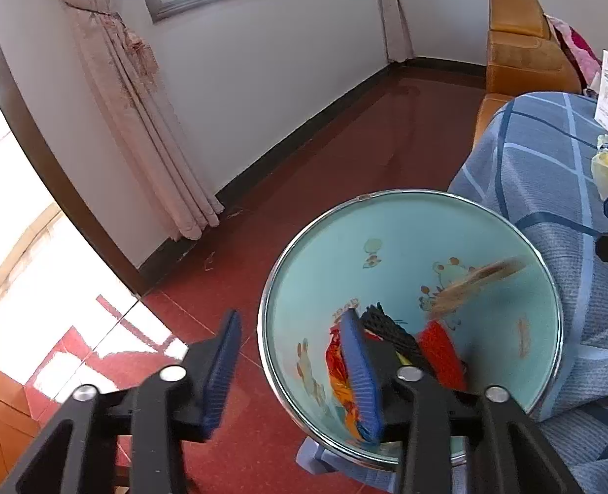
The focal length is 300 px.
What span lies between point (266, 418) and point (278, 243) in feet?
2.07

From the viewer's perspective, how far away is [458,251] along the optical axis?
0.27 meters

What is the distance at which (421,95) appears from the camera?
1875mm

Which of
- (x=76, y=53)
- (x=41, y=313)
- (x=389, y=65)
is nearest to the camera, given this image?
(x=76, y=53)

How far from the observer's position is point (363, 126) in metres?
1.66

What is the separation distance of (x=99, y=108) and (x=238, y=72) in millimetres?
624

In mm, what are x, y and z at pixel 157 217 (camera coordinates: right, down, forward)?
(-527, -106, 1004)

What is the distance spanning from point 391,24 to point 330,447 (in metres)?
2.64

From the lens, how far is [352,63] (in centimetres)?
174.7

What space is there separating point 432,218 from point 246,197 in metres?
1.19

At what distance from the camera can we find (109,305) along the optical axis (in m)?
1.07

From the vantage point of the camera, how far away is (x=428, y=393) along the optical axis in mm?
68

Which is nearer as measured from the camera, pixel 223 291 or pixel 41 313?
pixel 223 291

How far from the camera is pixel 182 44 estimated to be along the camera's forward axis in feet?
2.79

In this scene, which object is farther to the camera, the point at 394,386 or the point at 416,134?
the point at 416,134

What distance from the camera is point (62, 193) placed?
0.70 m

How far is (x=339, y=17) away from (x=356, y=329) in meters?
2.00

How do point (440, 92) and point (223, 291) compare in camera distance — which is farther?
point (440, 92)

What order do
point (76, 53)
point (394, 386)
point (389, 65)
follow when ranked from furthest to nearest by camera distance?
point (389, 65) > point (76, 53) > point (394, 386)

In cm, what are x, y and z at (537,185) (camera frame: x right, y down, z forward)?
(21.6, -5.5, 21.5)

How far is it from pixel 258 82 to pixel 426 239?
1225 millimetres

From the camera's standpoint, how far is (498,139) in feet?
0.92

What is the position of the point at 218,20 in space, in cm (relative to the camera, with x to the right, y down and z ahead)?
(-32.7, -88.8, 91.5)
